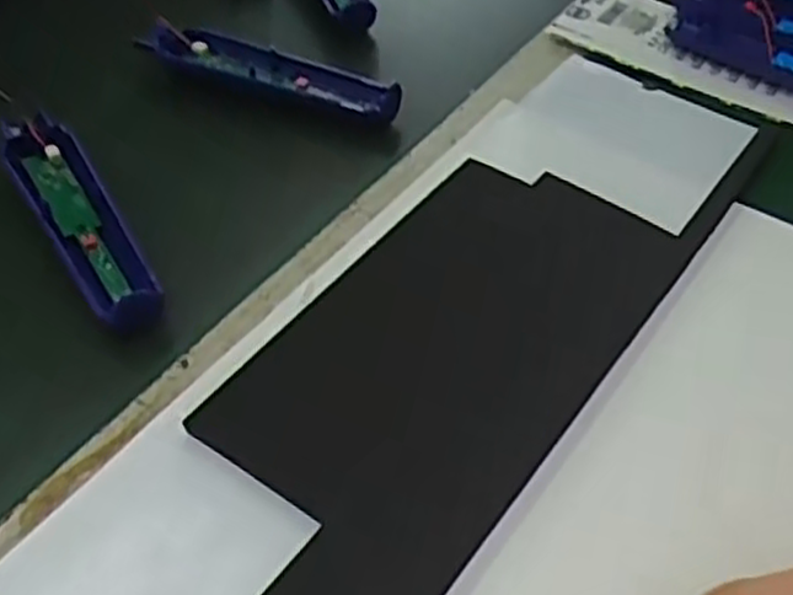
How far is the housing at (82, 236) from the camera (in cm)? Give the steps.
Endpoints: (22, 119), (142, 328)
Real span: about 12.5 cm
Apparent span = sqrt((142 - 22)^2 + (328 - 119)^2) = 241 px
Focal length: about 900 px
Depth = focal length * real span / apparent span = 900 * 12.5 / 241 = 46.7 cm
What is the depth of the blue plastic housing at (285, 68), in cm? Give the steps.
Endpoints: (140, 38), (399, 111)
Real span: about 16.6 cm
Apparent span = sqrt((399 - 140)^2 + (111 - 38)^2) = 269 px
Depth = focal length * real span / apparent span = 900 * 16.6 / 269 = 55.5 cm
